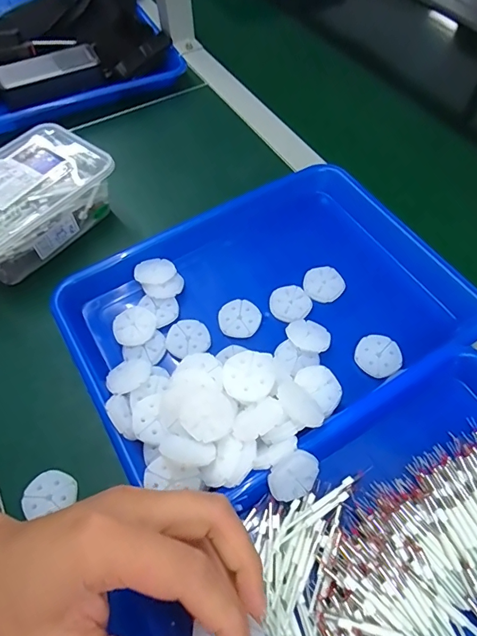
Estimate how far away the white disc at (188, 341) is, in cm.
38.0
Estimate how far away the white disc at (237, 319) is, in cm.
38.9
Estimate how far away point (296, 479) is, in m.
0.296
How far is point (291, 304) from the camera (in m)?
0.393
